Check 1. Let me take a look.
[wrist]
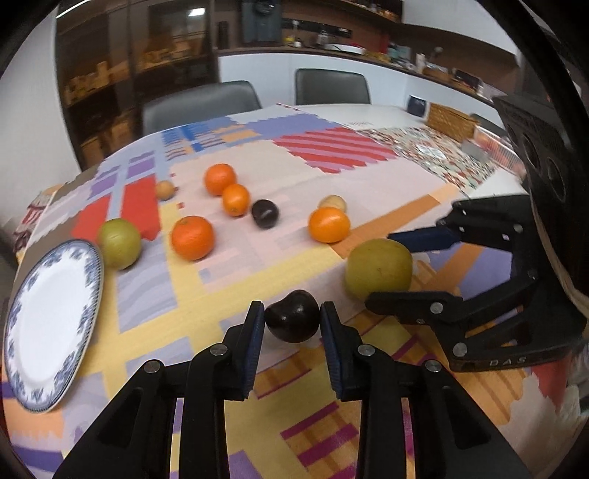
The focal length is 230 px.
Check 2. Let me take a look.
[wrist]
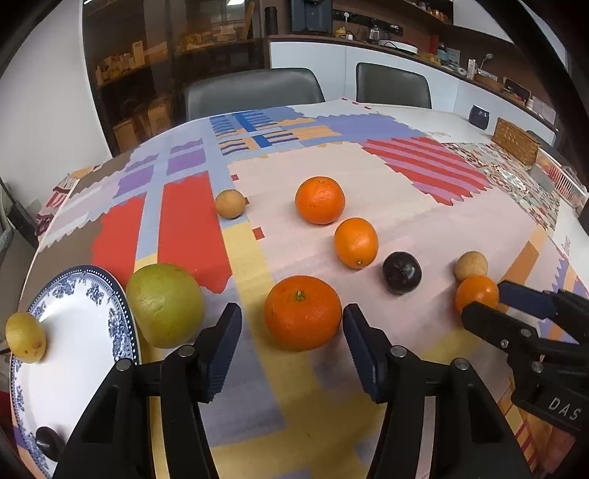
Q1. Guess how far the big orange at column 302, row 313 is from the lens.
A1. 10.2 cm.

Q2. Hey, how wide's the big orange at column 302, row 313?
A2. 3.9 cm.

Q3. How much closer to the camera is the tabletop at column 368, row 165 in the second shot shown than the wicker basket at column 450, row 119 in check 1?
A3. 26.7 cm.

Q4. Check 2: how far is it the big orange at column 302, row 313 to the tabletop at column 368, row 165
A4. 22.0 cm.

